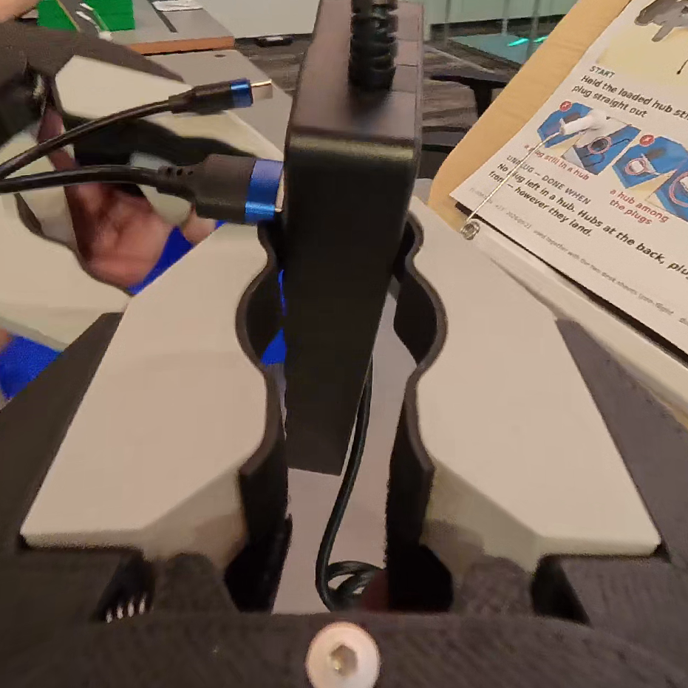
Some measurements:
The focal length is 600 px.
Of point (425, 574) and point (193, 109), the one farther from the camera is point (425, 574).
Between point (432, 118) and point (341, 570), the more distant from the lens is point (432, 118).
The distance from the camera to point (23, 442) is 8 centimetres.
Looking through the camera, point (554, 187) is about 31 centimetres away.
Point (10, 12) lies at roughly 163 centimetres from the camera.
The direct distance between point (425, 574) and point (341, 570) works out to 5 centimetres.
